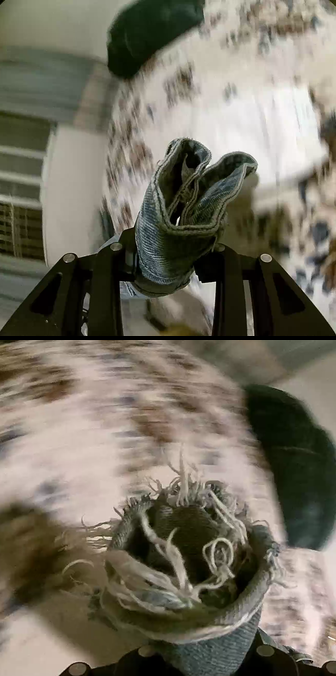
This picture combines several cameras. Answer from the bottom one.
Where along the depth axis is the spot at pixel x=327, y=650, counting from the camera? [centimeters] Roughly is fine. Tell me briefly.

The spot at pixel x=327, y=650 sits 100 centimeters from the camera.

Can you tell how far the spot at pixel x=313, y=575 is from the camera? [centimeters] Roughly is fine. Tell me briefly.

The spot at pixel x=313, y=575 sits 111 centimeters from the camera.

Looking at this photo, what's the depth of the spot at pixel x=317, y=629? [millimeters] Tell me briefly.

The spot at pixel x=317, y=629 has a depth from the camera of 904 millimeters.

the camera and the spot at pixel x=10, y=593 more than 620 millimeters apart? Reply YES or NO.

NO

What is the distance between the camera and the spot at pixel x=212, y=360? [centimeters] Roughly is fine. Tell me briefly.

The spot at pixel x=212, y=360 appears at a camera distance of 128 centimeters.

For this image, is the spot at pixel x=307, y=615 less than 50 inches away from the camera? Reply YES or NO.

YES

